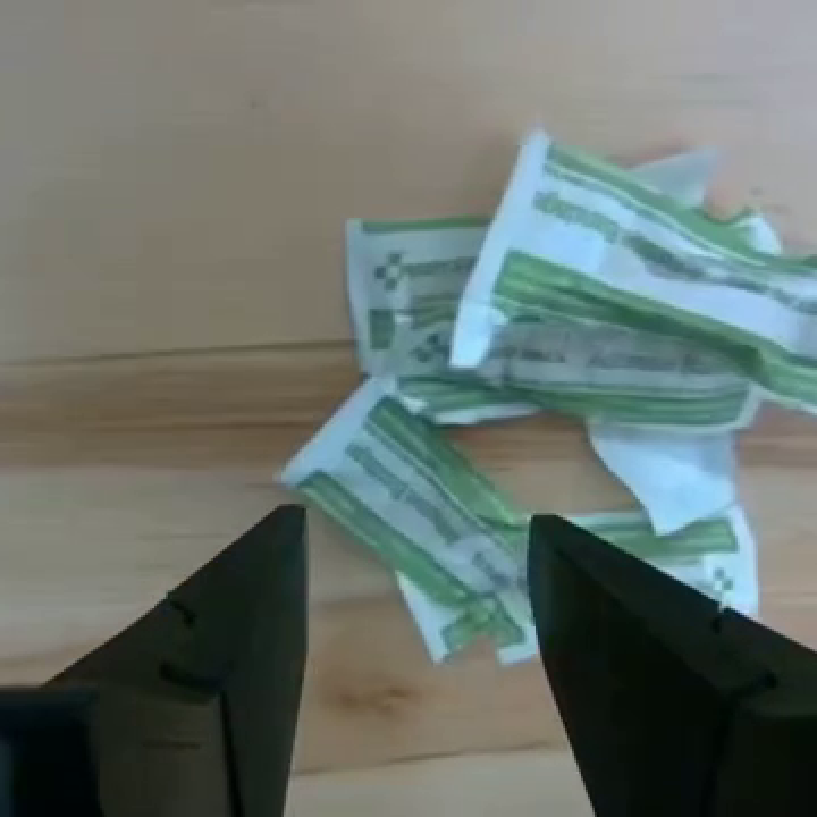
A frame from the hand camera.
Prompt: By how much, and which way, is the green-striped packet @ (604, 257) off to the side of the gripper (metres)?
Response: right 0.022 metres

